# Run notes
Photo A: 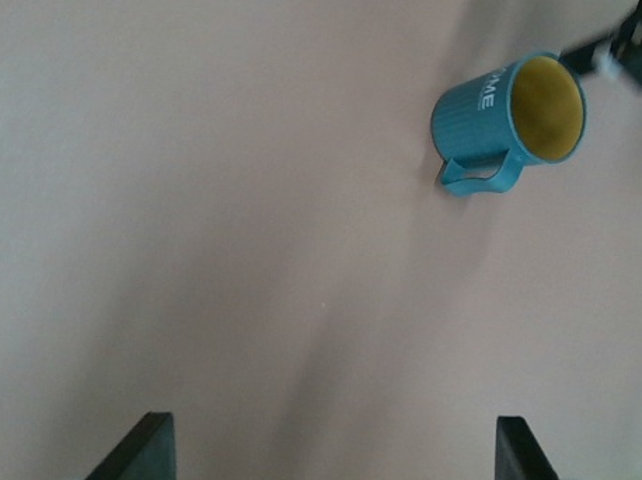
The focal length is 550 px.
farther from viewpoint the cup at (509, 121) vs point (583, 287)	Point (583, 287)
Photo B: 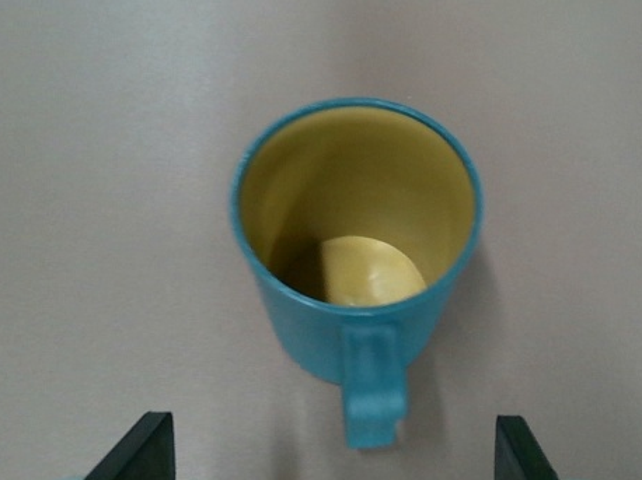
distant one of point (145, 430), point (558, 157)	Point (558, 157)
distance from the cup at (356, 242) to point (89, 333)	12.7 cm
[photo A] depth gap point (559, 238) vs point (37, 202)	17.4 cm
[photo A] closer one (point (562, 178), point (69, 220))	Point (69, 220)
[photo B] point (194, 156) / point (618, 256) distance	22.8 cm
